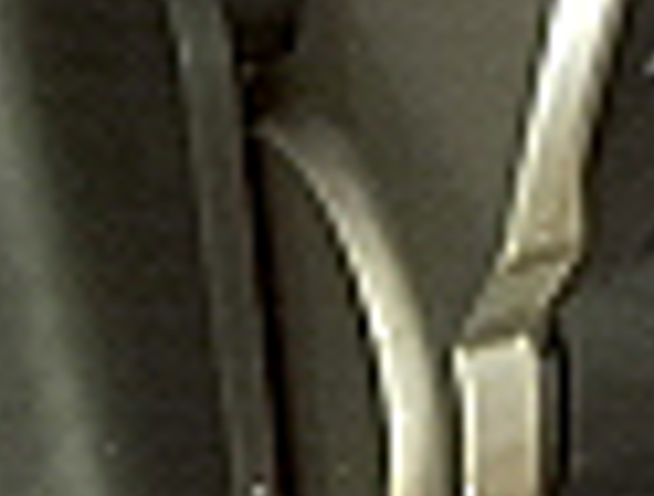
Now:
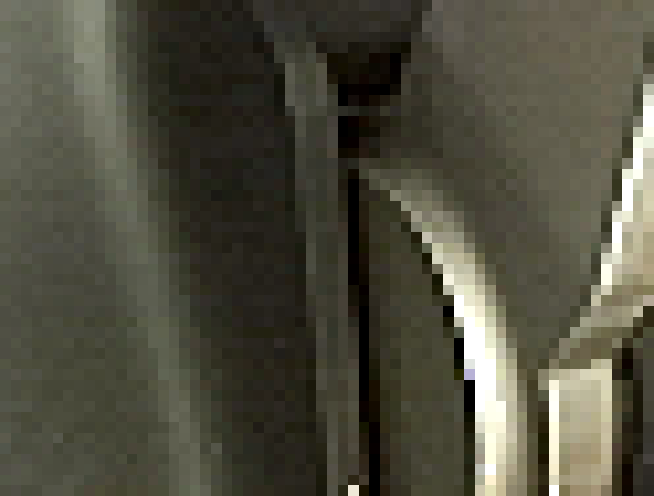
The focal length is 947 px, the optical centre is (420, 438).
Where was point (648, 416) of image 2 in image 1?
[578, 406]
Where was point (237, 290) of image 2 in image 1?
[132, 266]
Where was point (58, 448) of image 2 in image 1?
out of view
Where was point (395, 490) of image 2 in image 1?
[310, 495]
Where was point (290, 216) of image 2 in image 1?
[185, 182]
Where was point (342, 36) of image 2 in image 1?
out of view
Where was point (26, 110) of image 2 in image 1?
out of view
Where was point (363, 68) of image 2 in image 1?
[292, 27]
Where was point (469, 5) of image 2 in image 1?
out of view
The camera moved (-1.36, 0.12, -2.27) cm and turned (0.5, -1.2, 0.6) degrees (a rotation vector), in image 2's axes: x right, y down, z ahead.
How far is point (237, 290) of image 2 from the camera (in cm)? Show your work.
In image 1: (132, 266)
Lens distortion: small
Corrected for the turn = (132, 266) rotated by (-0.5, 1.2, -0.6) degrees = (152, 278)
Disparity in x = 152 − 237 = -85 px
Pixels from centre = 152 − 420 = -268 px
Depth = (focal length × move right − pixels from centre × move ahead) / disparity = (947 × (-1.36) − (-268) × (-2.27)) / (-85) = (-1287.92 − 608.36) / (-85) = -1896.28 / (-85) = 22.3 cm
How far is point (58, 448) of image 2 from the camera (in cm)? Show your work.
In image 1: out of view, so can't triangulate
Depth by eye ≈ 22.7 cm
